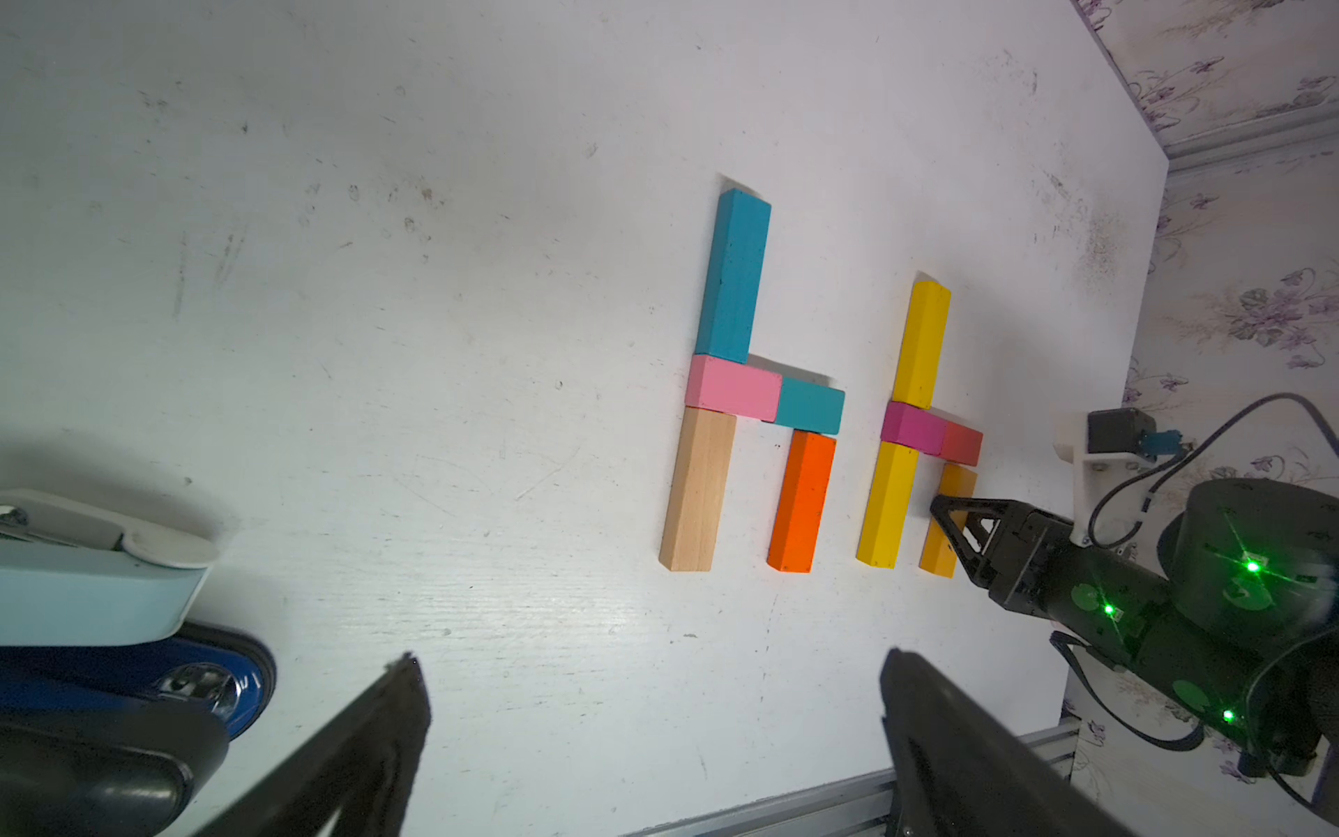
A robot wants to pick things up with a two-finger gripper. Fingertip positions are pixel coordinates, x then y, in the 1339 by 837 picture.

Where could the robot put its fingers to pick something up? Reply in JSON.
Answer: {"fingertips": [[742, 448], [764, 341]]}

